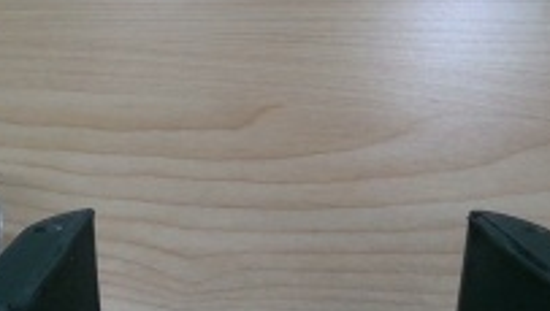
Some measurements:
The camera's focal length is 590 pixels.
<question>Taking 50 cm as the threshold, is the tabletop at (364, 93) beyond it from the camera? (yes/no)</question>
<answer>No</answer>
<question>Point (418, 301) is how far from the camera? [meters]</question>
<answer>Roughly 0.155 m</answer>
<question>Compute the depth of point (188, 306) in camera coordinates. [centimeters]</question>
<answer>Roughly 15.9 cm</answer>
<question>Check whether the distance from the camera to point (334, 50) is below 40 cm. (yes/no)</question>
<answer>Yes</answer>
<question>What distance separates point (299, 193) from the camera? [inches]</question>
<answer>Roughly 7.2 in</answer>
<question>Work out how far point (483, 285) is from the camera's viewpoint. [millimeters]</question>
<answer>Roughly 87 mm</answer>
